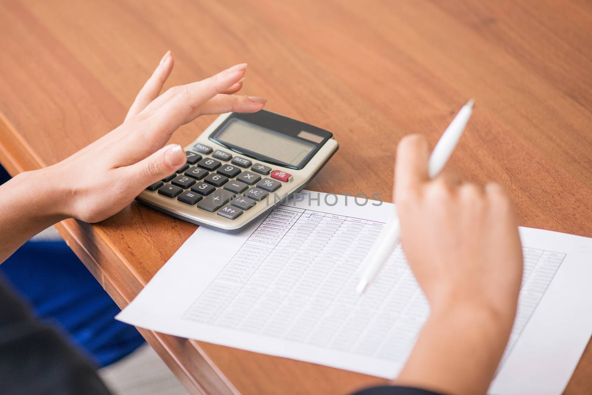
What's the range from the camera to the calculator?
1: 1916 mm 2: 1108 mm 3: 640 mm
-> 3: 640 mm
What is the length of the white pen at its widest or tallest, whichever is longer?
1: 84 mm 2: 134 mm
-> 2: 134 mm
Actual length of the calculator, please.
1: 567 mm 2: 1118 mm 3: 288 mm 4: 146 mm
-> 4: 146 mm
For the log: distance between the white pen seen at <395, 226> and the calculator seen at <241, 170>?
1: 245 mm 2: 158 mm 3: 102 mm 4: 65 mm
-> 2: 158 mm
